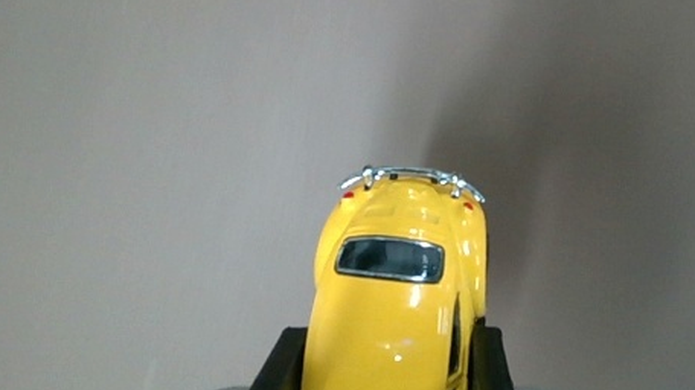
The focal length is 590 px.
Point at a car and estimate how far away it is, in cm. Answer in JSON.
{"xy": [400, 259], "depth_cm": 14.4}
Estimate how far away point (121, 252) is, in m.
0.298
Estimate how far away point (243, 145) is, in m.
0.298
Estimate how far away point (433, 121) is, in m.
0.300
